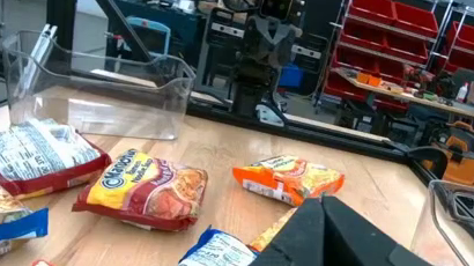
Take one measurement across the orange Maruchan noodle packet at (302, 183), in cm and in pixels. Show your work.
Real span: about 12.0 cm
Edge pixels: (250, 166), (332, 193)
Apparent span = sqrt((332 - 250)^2 + (193 - 166)^2) = 86 px
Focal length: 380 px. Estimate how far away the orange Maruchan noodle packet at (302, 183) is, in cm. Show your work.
Distance = focal length * real span / apparent span = 380 * 12.0 / 86 = 53.0 cm
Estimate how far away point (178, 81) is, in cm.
54.7
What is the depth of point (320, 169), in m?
0.554
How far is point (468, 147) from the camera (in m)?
2.883
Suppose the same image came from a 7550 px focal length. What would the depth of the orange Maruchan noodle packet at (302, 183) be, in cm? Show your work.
Distance = focal length * real span / apparent span = 7550 * 12.0 / 86 = 1053.5 cm
